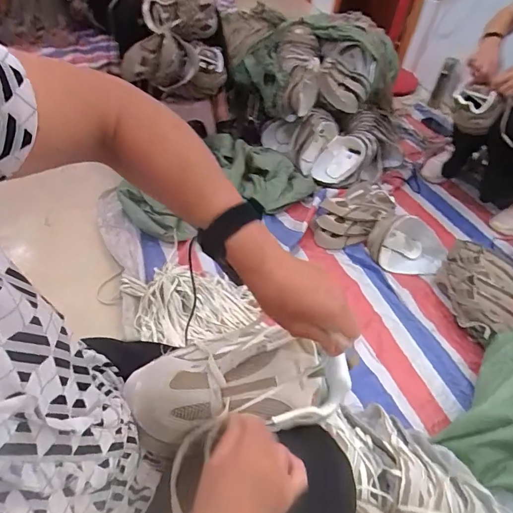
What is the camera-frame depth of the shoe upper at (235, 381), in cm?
45.3
